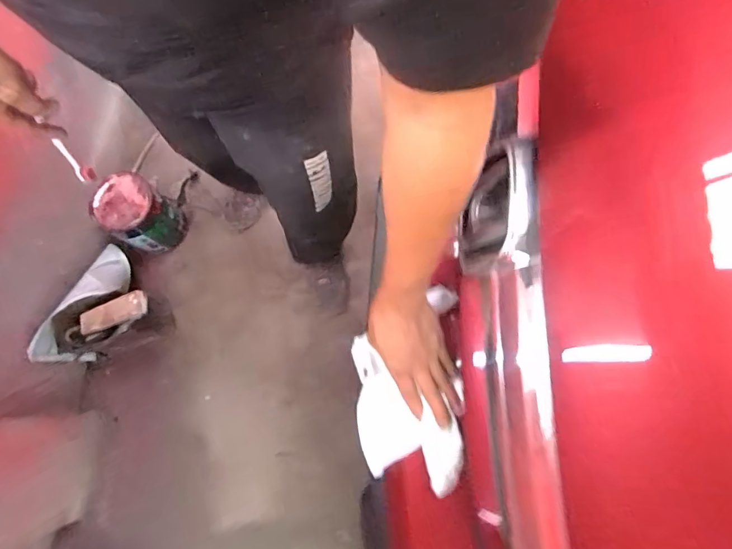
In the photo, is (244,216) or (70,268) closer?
(70,268)

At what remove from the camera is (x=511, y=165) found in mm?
409

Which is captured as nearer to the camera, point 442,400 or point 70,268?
point 442,400

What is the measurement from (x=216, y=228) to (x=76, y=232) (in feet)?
1.095

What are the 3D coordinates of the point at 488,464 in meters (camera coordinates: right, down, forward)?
(0.151, 0.234, 0.543)

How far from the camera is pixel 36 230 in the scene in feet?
3.152

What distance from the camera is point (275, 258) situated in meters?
1.263

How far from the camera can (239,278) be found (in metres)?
1.253

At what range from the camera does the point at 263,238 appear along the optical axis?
126.4 centimetres

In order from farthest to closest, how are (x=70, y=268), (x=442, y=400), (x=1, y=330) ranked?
1. (x=70, y=268)
2. (x=1, y=330)
3. (x=442, y=400)

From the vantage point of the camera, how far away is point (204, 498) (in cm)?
111.2

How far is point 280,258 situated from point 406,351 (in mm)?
800

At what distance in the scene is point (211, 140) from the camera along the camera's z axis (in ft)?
2.727

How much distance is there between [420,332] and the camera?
0.532 metres

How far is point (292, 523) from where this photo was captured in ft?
3.594

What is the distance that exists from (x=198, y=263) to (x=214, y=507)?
63.4 centimetres

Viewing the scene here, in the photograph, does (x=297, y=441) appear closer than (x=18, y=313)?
No

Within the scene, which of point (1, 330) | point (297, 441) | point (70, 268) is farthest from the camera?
point (297, 441)

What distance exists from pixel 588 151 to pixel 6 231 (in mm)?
1058

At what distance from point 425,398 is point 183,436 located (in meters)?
0.852

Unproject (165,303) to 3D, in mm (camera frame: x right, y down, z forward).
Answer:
(-551, 81, 1214)

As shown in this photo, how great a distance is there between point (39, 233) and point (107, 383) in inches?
17.22

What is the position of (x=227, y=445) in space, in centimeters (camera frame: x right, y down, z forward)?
(-36.1, 44.6, 115.2)
